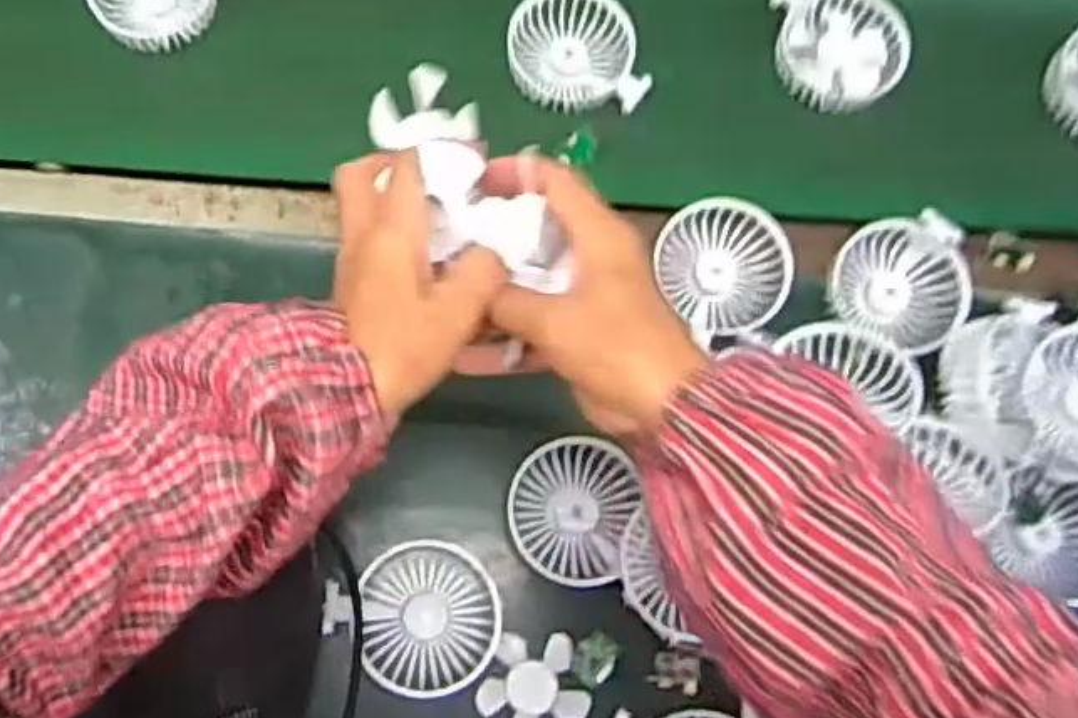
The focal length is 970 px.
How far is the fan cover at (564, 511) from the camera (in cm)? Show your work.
Opposite edges: (574, 436), (574, 588)
Physical span ≈ 9.9 cm
Span in pixels = 588 - 436 = 152 px
Depth = focal length × physical span / span in pixels = 970 × 9.9 / 152 = 63.2 cm
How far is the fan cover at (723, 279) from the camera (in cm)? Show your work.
Opposite edges: (708, 197), (707, 343)
Physical span ≈ 10.0 cm
Span in pixels = √((708 - 707)² + (343 - 197)²) = 146 px
Depth = focal length × physical span / span in pixels = 970 × 10.0 / 146 = 66.4 cm
